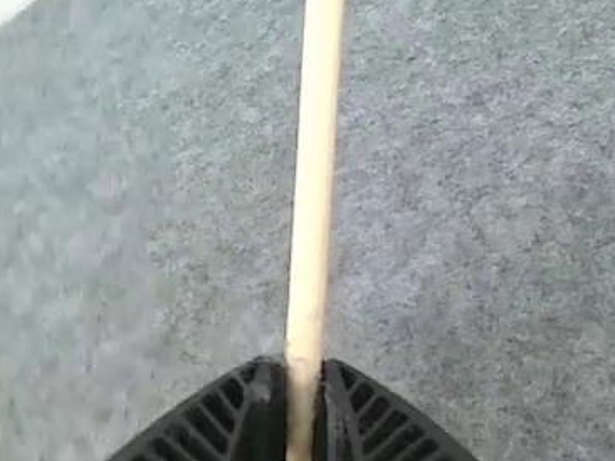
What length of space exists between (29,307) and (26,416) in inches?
1.89

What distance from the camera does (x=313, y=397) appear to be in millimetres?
133

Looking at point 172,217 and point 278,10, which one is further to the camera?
point 278,10

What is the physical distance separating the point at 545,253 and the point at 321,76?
13.2 cm

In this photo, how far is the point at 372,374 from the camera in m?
0.234

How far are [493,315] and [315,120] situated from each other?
121 millimetres

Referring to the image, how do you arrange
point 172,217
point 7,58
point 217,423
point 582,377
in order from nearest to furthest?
1. point 217,423
2. point 582,377
3. point 172,217
4. point 7,58

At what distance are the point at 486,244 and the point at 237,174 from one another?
10.8 centimetres

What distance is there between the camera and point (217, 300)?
0.272 meters

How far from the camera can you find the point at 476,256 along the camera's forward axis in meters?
0.246

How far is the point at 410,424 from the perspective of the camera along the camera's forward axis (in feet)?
0.360

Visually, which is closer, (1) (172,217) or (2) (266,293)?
(2) (266,293)

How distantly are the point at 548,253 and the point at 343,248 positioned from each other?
70 mm

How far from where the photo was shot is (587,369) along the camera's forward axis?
211 mm

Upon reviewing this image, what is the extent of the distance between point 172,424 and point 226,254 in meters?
0.174

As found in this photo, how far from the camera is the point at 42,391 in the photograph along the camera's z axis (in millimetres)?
275

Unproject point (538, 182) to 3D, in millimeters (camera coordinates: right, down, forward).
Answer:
(79, -16, 254)

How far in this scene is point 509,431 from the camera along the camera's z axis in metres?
0.209

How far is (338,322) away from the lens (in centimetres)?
24.9

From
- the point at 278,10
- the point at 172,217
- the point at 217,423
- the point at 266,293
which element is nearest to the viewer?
the point at 217,423

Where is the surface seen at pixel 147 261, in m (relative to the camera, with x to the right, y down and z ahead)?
(-0.061, 0.012, 0.294)

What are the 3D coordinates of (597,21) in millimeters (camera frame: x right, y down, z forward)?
(111, -80, 288)

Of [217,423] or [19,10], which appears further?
[19,10]
